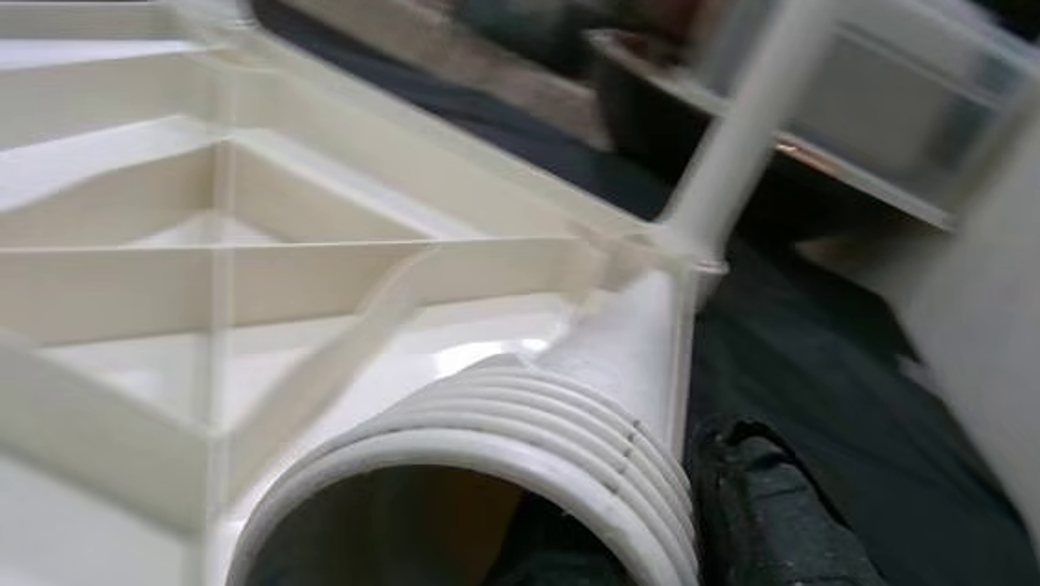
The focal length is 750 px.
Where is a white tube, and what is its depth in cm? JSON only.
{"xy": [726, 166], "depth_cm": 43.5}
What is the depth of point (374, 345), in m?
0.277
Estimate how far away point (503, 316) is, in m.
0.353
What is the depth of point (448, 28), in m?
0.988
